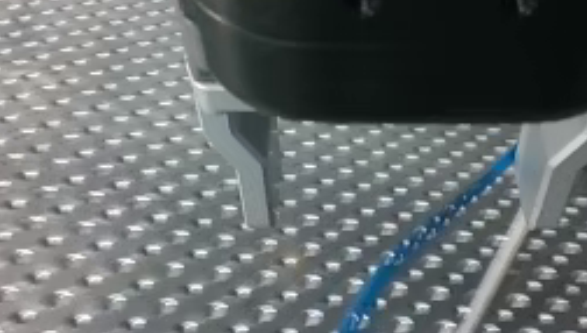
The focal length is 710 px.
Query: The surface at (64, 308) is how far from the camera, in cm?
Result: approximately 28.2 centimetres
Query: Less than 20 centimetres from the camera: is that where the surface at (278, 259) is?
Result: no
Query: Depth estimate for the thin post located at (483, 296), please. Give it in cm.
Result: approximately 25.7 centimetres
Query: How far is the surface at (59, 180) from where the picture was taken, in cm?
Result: approximately 33.7 centimetres
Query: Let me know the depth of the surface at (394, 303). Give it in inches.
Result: approximately 12.2 inches
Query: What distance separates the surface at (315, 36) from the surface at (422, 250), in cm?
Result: approximately 27.0 centimetres
